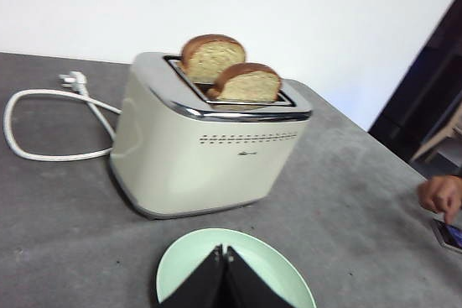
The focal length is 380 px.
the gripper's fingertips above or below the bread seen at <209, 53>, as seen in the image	Below.
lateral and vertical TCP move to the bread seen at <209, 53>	Left by 1.8 centimetres, up by 5.5 centimetres.
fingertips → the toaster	32.4 centimetres.
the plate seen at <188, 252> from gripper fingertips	35.7 centimetres.
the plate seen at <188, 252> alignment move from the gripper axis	Left by 4.4 centimetres, down by 18.0 centimetres.
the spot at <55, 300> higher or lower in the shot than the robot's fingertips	Lower.
